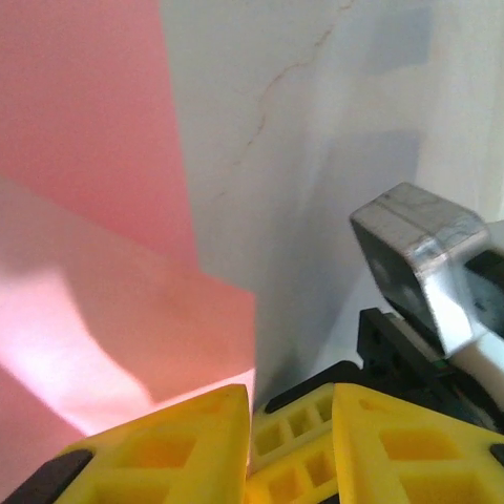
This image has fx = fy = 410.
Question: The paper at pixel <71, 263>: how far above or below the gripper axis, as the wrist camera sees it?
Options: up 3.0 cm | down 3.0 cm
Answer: up 3.0 cm

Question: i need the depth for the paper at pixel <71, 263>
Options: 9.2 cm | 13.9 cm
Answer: 9.2 cm

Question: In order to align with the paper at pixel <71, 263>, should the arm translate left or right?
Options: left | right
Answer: left

